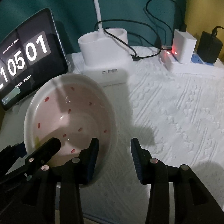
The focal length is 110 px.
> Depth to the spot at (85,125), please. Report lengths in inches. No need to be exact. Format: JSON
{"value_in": 6}
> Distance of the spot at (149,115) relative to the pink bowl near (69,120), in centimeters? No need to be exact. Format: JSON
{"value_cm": 12}
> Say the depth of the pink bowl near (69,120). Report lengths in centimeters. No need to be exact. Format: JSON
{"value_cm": 15}
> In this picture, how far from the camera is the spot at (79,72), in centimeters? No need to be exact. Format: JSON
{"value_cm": 21}
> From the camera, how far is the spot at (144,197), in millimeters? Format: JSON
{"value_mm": 100}
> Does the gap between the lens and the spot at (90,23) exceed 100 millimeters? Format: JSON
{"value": true}
